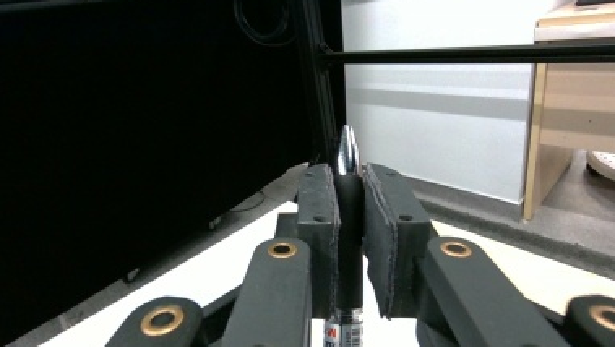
which is deeper the black pen at (x=348, y=221) or the surface at (x=593, y=4)
The surface at (x=593, y=4).
I'd like to know the distance between the surface at (x=75, y=190) and the surface at (x=562, y=169).
About 75.3 inches.
Which of these is closer to the viewer: the surface at (x=323, y=29) or the surface at (x=322, y=263)?
The surface at (x=322, y=263).
Which is farther away in this picture, the surface at (x=75, y=190) or the surface at (x=614, y=200)?
The surface at (x=614, y=200).
The surface at (x=227, y=47) closer than the surface at (x=562, y=169)? Return a boolean.
True
Calculate the distance from the black pen at (x=348, y=221) to the surface at (x=614, y=200).
About 69.8 inches.
dist the surface at (x=227, y=47) to the surface at (x=593, y=4)?
About 48.4 inches.
